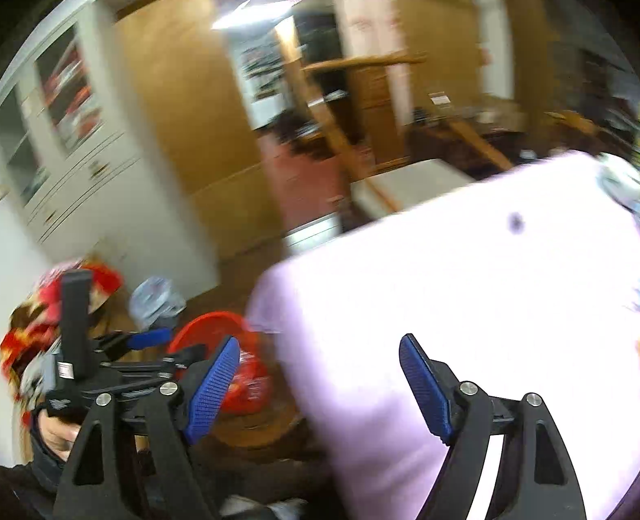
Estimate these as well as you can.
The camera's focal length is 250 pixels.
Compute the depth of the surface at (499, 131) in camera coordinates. 1.396m
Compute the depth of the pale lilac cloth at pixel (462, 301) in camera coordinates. 0.201m
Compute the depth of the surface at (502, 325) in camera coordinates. 0.175m
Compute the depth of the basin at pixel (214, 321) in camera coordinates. 0.494m
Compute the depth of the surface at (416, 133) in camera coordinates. 1.517m
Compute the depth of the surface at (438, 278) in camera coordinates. 0.222m
